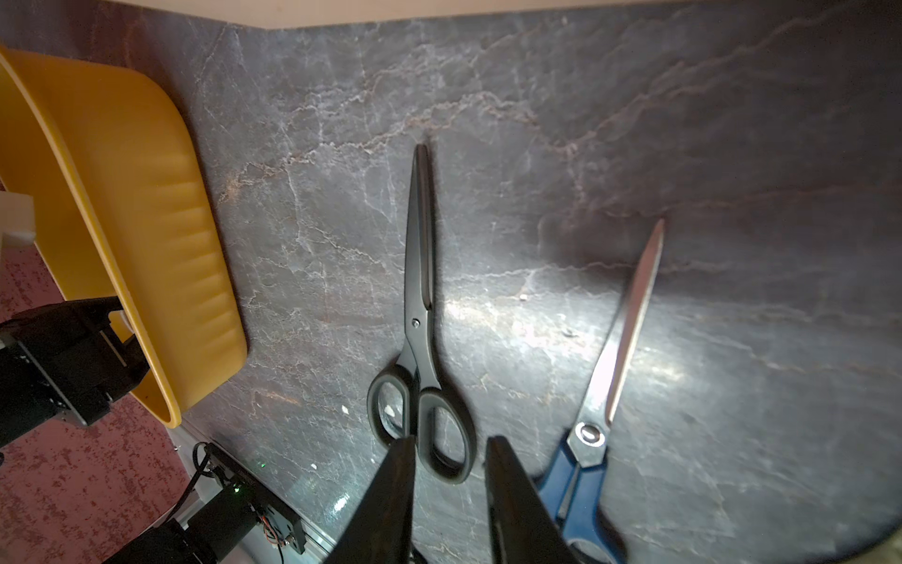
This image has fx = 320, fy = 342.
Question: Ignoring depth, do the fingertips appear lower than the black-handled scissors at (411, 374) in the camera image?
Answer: yes

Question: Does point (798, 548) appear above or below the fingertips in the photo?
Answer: below

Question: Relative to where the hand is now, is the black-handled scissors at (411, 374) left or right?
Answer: left

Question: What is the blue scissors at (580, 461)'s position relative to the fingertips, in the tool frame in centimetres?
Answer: right: 5.8 centimeters; down: 3.9 centimeters; forward: 2.7 centimeters

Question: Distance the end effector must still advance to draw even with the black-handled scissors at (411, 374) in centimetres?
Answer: 7.0 centimeters

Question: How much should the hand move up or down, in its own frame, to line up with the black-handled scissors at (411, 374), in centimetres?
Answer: down: 3.4 centimeters

